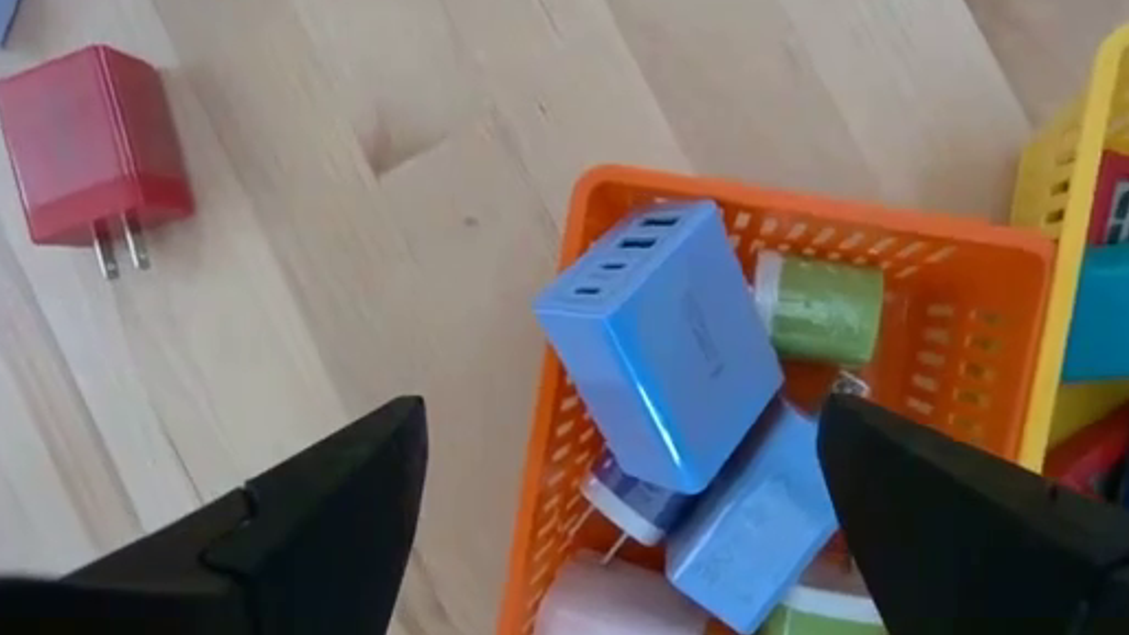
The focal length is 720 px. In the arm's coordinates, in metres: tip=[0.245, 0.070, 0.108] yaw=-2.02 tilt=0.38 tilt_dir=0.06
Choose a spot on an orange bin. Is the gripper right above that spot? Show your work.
Orange bin: at (897, 244)
Where the gripper would land: (654, 387)
Gap right in the image ≈ 0.057 m
Gap up in the image ≈ 0.032 m
Image right, in the arm's axes = (cos(yaw), sin(yaw)) = (cos(-2.02), sin(-2.02)) = (-0.434, -0.901)
Image up, in the arm's axes = (-sin(yaw), cos(yaw)) = (0.901, -0.434)
Move = gap right × image right + gap up × image up = 0.057 × (-0.434, -0.901) + 0.032 × (0.901, -0.434) = (0.004, -0.065) m
New position = tip + move = (0.245, 0.070) + (0.004, -0.065) = (0.249, 0.005) m
Length of the move = √(0.004² + (-0.065)²) = 0.065 m
Lined up (within 0.02 m)? 0.065 ≥ 0.02, so no
